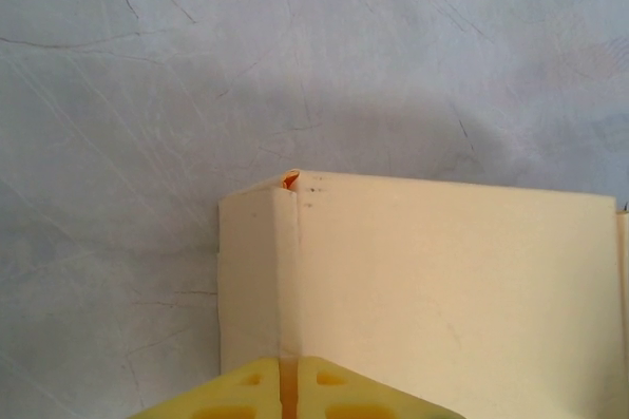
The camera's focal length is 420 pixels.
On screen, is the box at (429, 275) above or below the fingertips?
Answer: above
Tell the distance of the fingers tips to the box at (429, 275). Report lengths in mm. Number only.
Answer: 54
